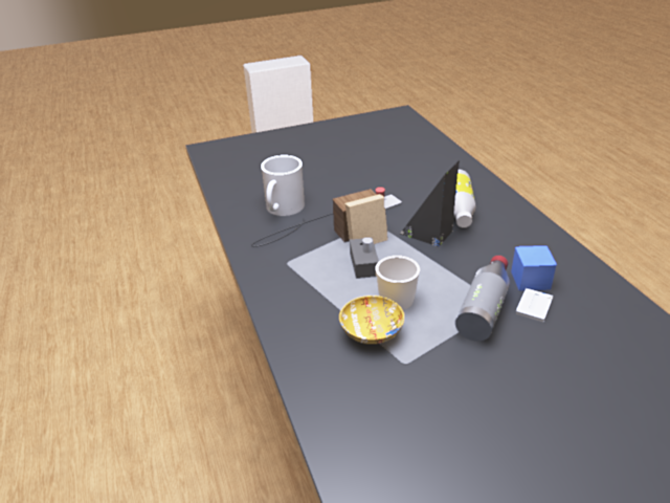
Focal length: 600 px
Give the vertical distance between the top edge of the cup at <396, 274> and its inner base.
6 cm
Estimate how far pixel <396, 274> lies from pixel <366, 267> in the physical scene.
6 cm
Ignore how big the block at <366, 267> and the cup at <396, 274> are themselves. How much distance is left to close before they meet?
4 cm
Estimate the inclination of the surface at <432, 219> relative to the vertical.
0°
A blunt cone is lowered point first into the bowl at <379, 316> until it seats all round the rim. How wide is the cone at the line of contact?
10 cm
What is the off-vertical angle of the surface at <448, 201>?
0°
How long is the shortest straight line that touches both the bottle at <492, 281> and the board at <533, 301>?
3 cm
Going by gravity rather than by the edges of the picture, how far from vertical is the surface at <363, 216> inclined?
12°
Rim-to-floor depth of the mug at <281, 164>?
10 cm
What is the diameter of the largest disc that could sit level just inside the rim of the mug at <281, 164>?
8 cm
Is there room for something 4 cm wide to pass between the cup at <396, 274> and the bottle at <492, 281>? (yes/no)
yes
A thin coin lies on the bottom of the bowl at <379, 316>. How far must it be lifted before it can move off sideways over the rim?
3 cm
